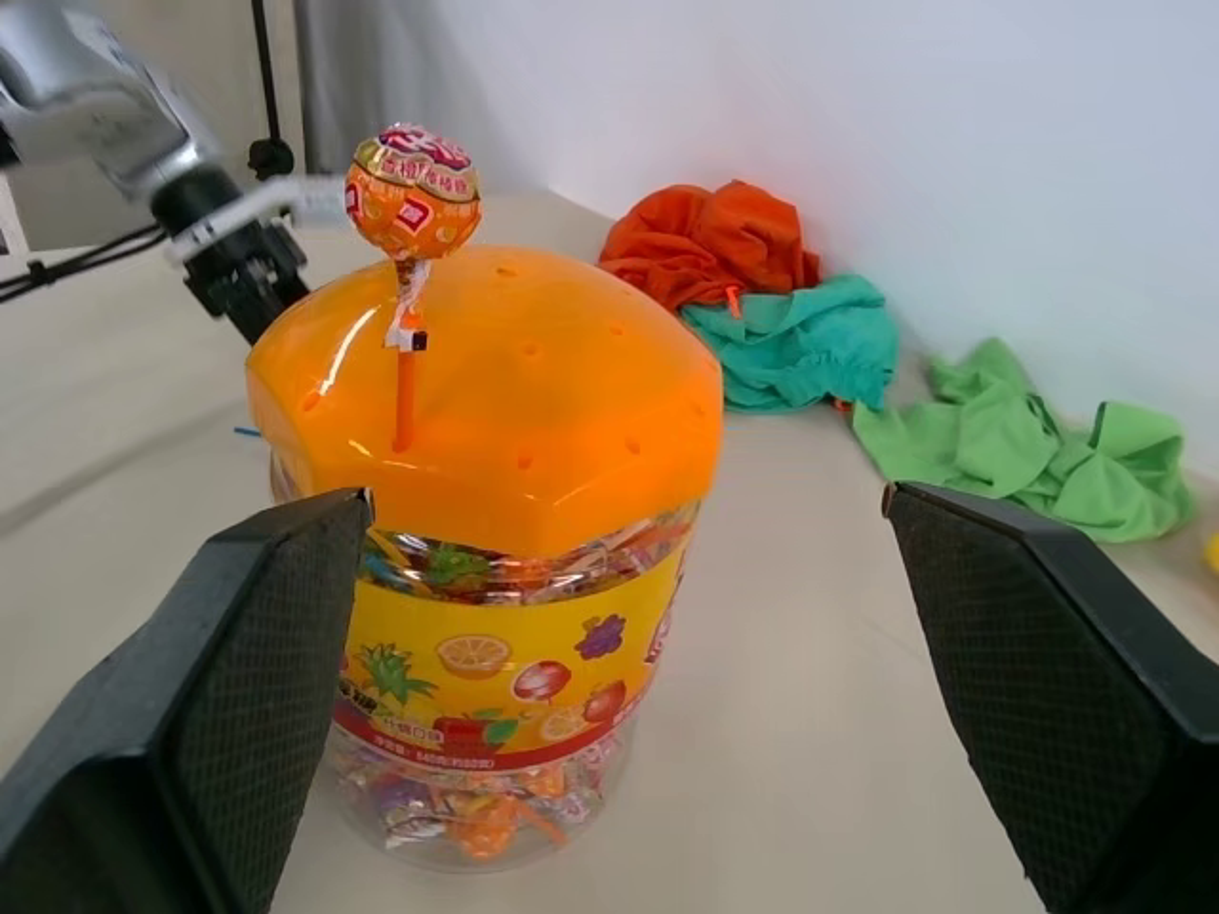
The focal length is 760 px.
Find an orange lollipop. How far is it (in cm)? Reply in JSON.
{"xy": [412, 181], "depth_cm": 15.5}
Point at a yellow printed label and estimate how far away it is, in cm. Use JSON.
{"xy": [450, 684], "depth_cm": 22.1}
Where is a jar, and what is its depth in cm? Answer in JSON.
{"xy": [526, 543], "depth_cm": 18.7}
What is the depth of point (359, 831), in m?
0.306
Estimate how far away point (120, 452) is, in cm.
47.3
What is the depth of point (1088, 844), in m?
0.064
